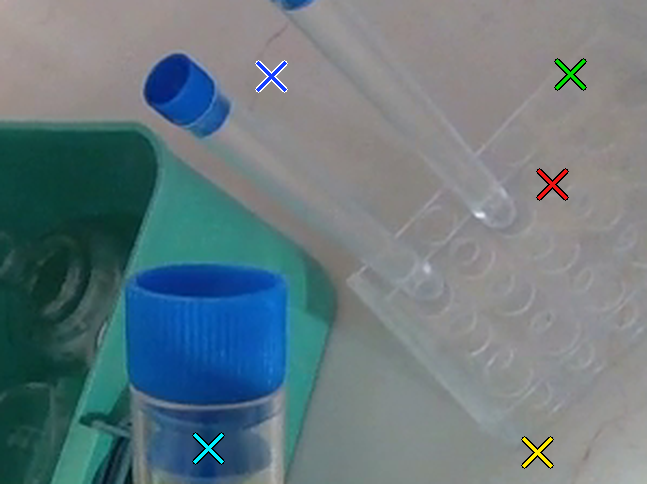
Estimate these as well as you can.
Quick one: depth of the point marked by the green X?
0.343 metres
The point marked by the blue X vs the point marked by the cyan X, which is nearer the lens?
the point marked by the cyan X
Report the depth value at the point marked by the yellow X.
0.297 metres
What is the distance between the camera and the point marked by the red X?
0.328 metres
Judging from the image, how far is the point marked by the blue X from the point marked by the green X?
0.144 metres
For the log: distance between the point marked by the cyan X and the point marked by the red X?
0.272 metres
